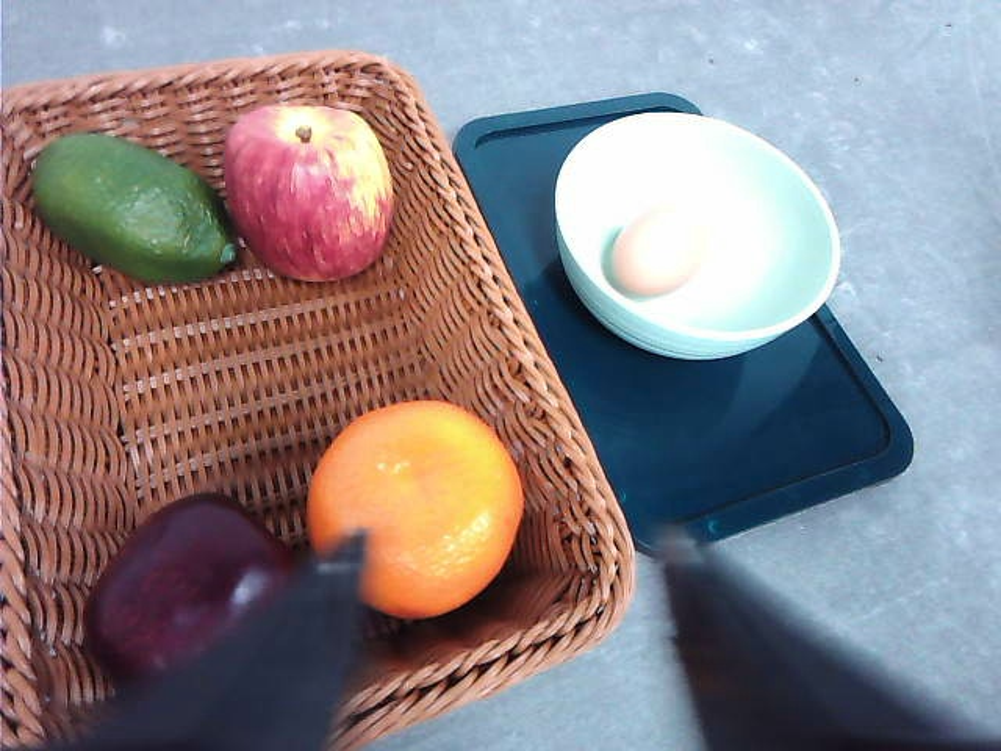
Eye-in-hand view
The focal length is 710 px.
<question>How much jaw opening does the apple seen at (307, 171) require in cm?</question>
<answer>Maybe 6.7 centimetres.</answer>
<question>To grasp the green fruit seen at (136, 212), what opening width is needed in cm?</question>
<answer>5.2 centimetres wide.</answer>
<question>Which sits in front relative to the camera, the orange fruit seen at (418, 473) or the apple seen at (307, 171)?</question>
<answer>the orange fruit</answer>
